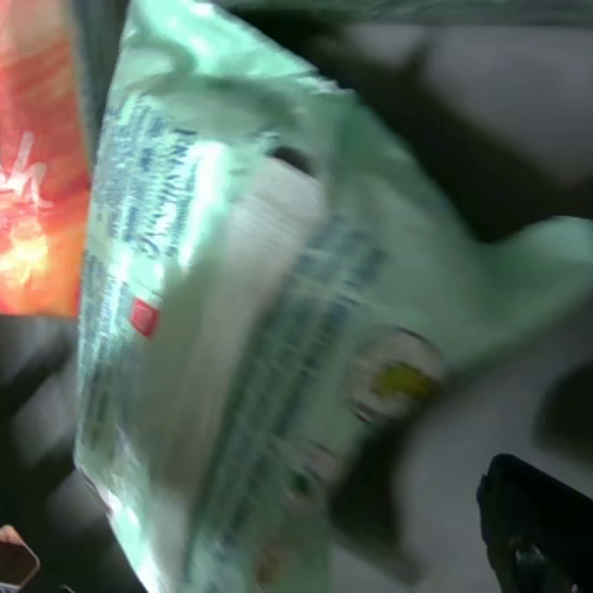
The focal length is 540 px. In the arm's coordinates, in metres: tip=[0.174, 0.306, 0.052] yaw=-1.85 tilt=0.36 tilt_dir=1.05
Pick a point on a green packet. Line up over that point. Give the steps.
Green packet: pixel (297, 290)
Spot straight below the gripper: (227, 487)
Offset right in the image ≈ 0.012 m
Offset up in the image ≈ 0.041 m
Image right, in the arm's axes = (cos(yaw), sin(yaw)) = (cos(-1.85), sin(-1.85)) = (-0.276, -0.961)
Image up, in the arm's axes = (-sin(yaw), cos(yaw)) = (0.961, -0.276)
Move = offset right × image right + offset up × image up = 0.012 × (-0.276, -0.961) + 0.041 × (0.961, -0.276) = (0.036, -0.023) m
Target = tip + move = (0.174, 0.306) + (0.036, -0.023) = (0.210, 0.283) m
Distance to move = √(0.036² + (-0.023)²) = 0.043 m
Lined up before the move (within 0.02 m)? 0.043 ≥ 0.02, so no
